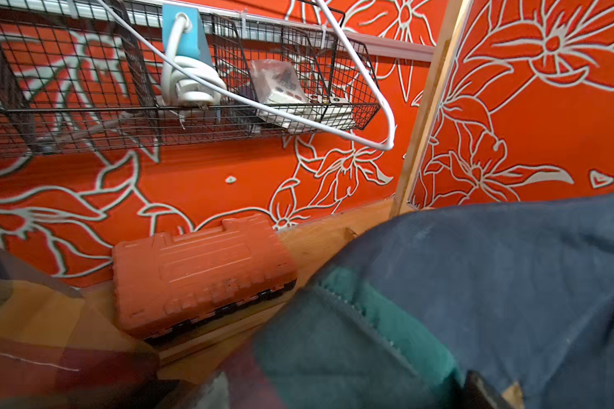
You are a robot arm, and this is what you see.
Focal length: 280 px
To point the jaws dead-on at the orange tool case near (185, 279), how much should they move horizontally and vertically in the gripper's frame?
Left 26 cm / down 18 cm
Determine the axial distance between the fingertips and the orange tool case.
30 cm
